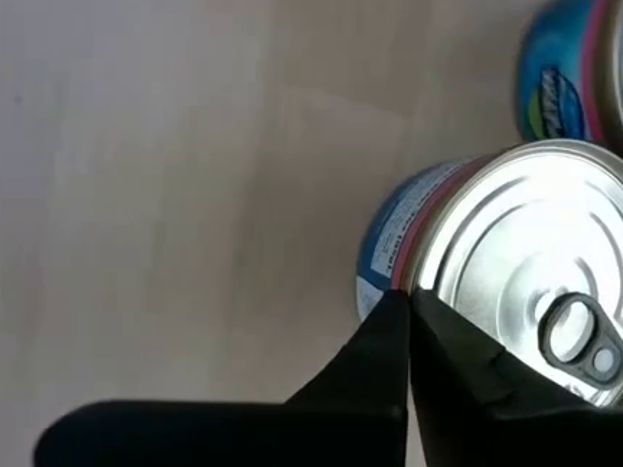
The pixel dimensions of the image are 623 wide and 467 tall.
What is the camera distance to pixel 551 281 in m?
0.114

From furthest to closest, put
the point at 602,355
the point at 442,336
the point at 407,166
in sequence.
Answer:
the point at 407,166 > the point at 602,355 > the point at 442,336

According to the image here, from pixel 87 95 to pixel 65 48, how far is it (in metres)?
0.012

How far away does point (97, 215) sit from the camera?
123 mm

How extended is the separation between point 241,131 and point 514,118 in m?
0.092

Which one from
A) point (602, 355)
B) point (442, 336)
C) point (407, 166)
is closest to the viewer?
point (442, 336)

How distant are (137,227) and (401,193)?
0.240 ft

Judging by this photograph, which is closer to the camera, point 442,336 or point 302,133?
point 442,336

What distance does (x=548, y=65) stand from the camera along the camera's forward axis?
0.137 meters

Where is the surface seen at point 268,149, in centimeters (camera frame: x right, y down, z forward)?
(-1.2, -2.4, 13.3)

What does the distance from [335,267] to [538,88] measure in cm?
8.6

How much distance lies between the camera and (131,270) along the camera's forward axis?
0.127 meters

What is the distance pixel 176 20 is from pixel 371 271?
0.275 ft

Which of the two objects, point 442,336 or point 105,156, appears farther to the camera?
point 105,156

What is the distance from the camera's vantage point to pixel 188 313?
0.433 ft

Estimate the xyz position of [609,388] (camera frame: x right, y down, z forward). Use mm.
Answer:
(79, 41, 117)

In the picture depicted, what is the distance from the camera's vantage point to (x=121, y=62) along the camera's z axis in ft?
0.397

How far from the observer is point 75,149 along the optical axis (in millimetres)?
120

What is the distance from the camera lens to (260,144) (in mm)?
132

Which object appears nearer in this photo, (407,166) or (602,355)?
(602,355)

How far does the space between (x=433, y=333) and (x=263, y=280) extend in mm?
67

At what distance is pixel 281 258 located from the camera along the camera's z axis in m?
0.137

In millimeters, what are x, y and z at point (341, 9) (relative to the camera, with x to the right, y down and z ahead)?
(9, -65, 134)
